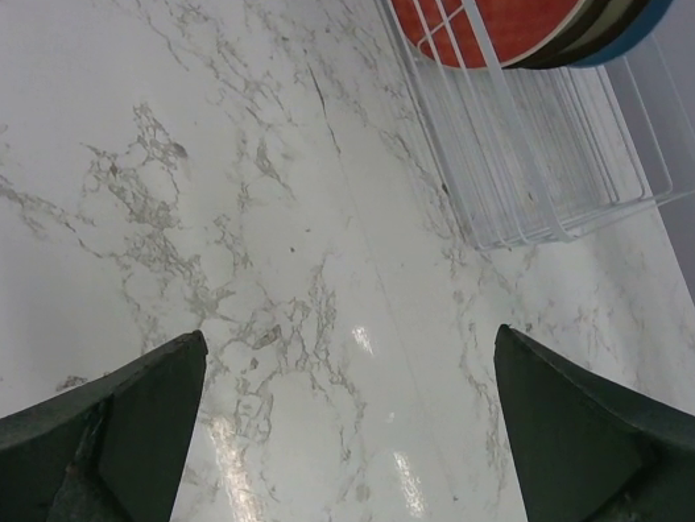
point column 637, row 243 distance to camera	26.5 in
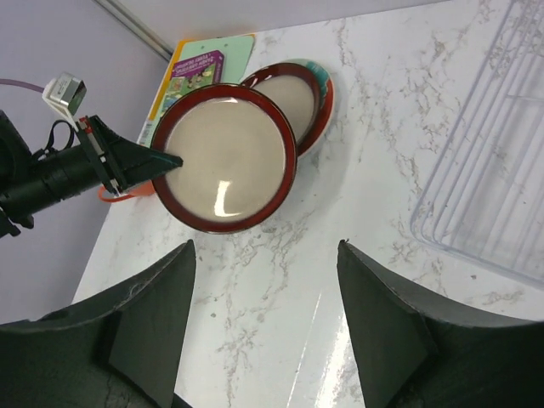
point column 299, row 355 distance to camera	17.7 in
